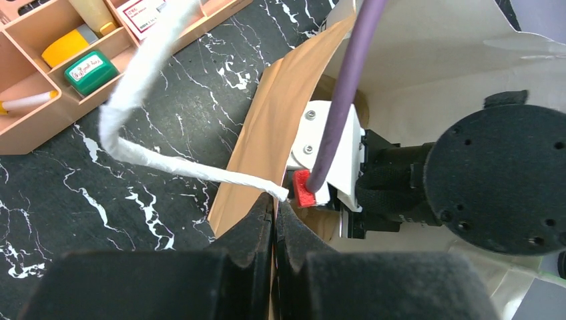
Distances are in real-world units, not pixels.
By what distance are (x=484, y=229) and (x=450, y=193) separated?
1.8 cm

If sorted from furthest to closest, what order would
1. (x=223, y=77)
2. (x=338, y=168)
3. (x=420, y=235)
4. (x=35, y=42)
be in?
(x=223, y=77), (x=35, y=42), (x=420, y=235), (x=338, y=168)

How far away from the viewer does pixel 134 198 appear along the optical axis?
338mm

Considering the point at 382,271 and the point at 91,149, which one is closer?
the point at 382,271

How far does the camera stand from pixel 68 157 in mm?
314

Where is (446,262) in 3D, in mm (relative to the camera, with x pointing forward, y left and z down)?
(33, -19, 11)

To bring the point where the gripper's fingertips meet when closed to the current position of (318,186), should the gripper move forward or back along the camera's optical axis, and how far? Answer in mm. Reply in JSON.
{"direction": "back", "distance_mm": 18}

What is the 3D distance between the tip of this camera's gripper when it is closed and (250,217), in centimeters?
4.3

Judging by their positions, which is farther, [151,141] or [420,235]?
[151,141]

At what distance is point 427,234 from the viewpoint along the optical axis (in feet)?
0.73

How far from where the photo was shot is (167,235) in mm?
351

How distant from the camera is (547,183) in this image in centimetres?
9.9

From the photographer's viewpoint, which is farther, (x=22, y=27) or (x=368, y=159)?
(x=22, y=27)

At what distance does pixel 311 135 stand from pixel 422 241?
0.459ft

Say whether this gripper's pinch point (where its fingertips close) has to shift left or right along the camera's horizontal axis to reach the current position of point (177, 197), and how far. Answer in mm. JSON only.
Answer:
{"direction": "left", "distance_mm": 120}

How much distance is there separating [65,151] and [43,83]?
7.3 centimetres

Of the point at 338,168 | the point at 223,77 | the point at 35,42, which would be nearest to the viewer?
the point at 338,168

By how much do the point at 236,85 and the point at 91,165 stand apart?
0.20 metres

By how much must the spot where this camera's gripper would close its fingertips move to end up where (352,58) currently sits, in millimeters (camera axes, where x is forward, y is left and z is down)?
(-56, -27, -52)

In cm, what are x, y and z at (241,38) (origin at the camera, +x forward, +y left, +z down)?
(37.4, 4.7, -16.2)

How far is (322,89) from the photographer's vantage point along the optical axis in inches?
12.75

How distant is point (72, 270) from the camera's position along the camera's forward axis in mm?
32

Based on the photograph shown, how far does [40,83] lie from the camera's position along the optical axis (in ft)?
0.96

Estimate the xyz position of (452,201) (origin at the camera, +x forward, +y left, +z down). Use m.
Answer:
(0.119, -0.073, 0.016)

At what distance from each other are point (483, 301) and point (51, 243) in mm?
396

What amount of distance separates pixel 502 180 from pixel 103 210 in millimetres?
362

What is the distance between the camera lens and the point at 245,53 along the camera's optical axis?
37.6 cm
